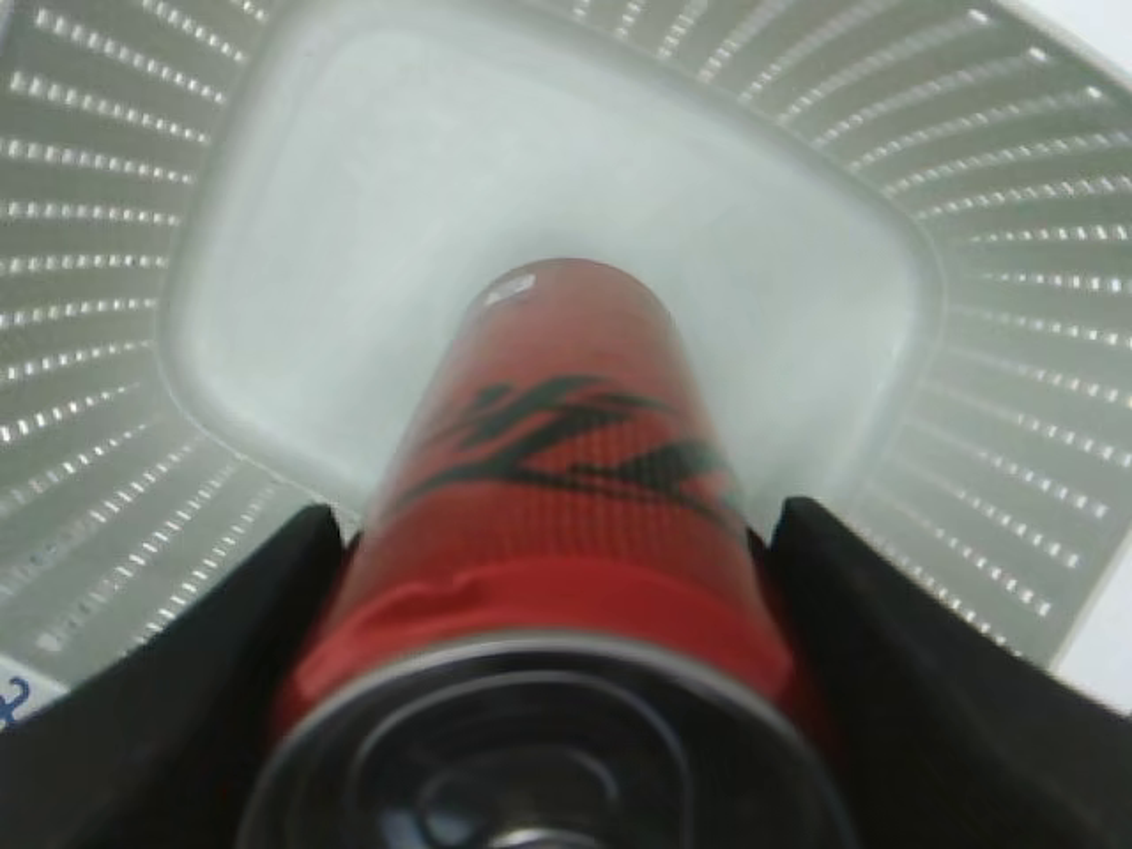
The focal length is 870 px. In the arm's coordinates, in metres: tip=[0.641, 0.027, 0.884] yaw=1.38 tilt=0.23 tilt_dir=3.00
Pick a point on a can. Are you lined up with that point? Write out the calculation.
Can: pixel (575, 460)
Spot straight below the gripper: (561, 574)
Offset right in the image ≈ 0.001 m
Offset up in the image ≈ 0.025 m
Image right, in the arm's axes = (cos(yaw), sin(yaw)) = (cos(1.38), sin(1.38)) = (0.190, 0.982)
Image up, in the arm's axes = (-sin(yaw), cos(yaw)) = (-0.982, 0.190)
Move = offset right × image right + offset up × image up = 0.001 × (0.190, 0.982) + 0.025 × (-0.982, 0.190) = (-0.024, 0.006) m
Goal = tip + move = (0.641, 0.027) + (-0.024, 0.006) = (0.617, 0.033) m
Length of the move = √((-0.024)² + 0.006²) = 0.025 m
Lined up (within 0.02 m)? 0.025 ≥ 0.02, so no
